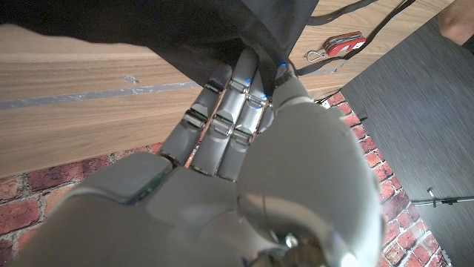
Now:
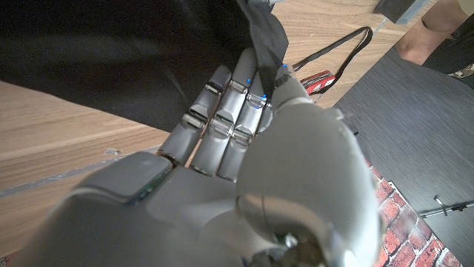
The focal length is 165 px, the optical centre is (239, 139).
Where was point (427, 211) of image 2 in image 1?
[417, 201]
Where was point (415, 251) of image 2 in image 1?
[400, 228]
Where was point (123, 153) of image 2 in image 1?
[141, 84]
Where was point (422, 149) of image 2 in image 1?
[429, 142]
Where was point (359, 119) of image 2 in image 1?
[371, 103]
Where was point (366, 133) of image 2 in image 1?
[375, 119]
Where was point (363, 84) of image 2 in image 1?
[384, 67]
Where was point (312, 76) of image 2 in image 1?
[341, 34]
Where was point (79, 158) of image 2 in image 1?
[99, 79]
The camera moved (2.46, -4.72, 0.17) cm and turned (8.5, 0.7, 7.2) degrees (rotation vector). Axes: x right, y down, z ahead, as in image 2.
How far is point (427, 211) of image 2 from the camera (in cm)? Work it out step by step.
In image 1: (417, 201)
Lens distortion: small, but non-square pixels can throw off triangulation
Depth by eye ≈ 143.8 cm
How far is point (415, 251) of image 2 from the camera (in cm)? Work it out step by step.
In image 1: (400, 228)
Lens distortion: small, but non-square pixels can throw off triangulation
Depth by eye ≈ 68.4 cm
